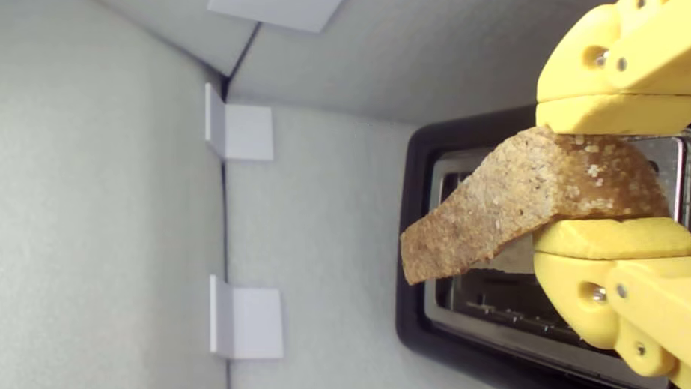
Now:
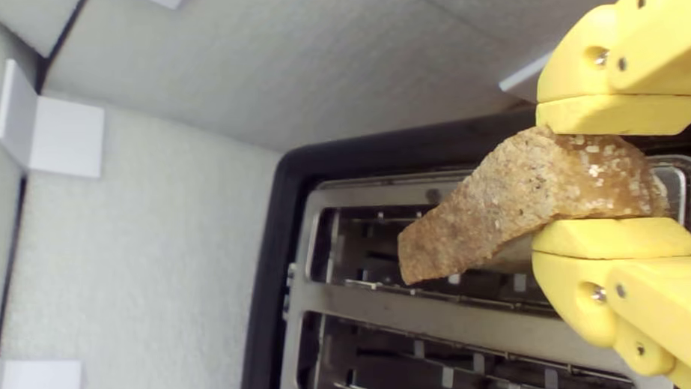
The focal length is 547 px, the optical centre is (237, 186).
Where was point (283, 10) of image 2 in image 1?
[405, 20]
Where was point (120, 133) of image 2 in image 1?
[285, 124]
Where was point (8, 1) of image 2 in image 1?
[206, 47]
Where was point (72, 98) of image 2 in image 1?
[248, 102]
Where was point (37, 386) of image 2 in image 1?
[250, 305]
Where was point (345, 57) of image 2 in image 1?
[463, 44]
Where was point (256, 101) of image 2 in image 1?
[391, 87]
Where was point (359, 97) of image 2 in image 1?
[482, 72]
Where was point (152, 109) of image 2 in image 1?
[308, 103]
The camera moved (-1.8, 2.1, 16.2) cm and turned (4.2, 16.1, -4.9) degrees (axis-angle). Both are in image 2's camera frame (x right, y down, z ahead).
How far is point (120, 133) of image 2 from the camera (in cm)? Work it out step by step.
In image 1: (285, 124)
Lens distortion: small
Corrected for the turn = (285, 124) rotated by (-4.2, -16.1, 4.9) degrees = (134, 162)
Parallax in y = 162 - 133 = 29 px
Pixels from centre = 162 - 186 = -24 px
Depth = (focal length * move down - pixels from centre * move ahead) / parallax = (547 * 2.1 - (-24) * 16.2) / 29 = (1148.7 - (-388.8)) / 29 = 1537.5 / 29 = 53.0 cm
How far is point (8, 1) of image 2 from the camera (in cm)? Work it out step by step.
In image 1: (206, 47)
Lens distortion: small
Corrected for the turn = (206, 47) rotated by (-4.2, -16.1, 4.9) degrees = (58, 74)
Parallax in y = 74 - 1 = 73 px
Pixels from centre = 74 - 186 = -112 px
Depth = (focal length * move down - pixels from centre * move ahead) / parallax = (547 * 2.1 - (-112) * 16.2) / 73 = (1148.7 - (-1814.4)) / 73 = 2963.1 / 73 = 40.6 cm
